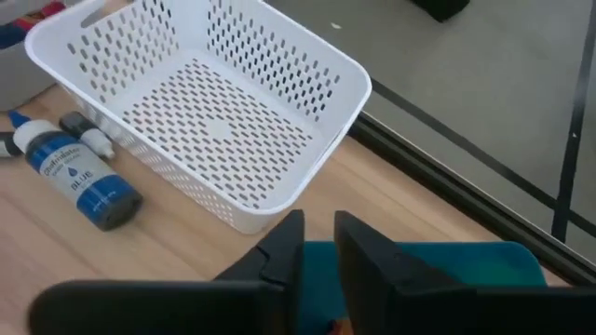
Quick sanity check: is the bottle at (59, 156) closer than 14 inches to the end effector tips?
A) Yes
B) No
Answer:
A) Yes
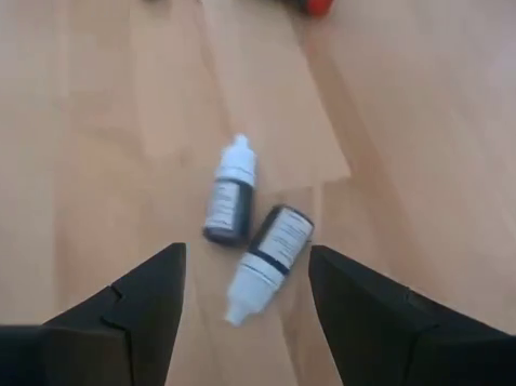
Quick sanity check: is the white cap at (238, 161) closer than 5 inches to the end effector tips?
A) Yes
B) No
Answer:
A) Yes
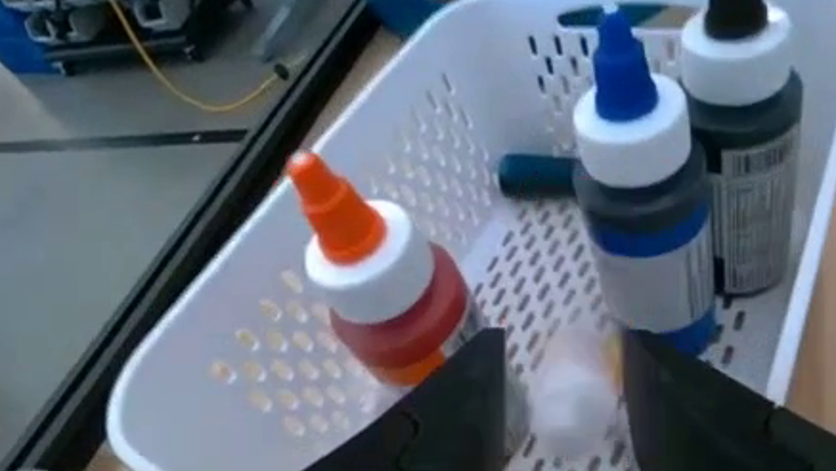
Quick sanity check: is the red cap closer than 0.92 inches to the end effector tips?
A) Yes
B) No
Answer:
B) No
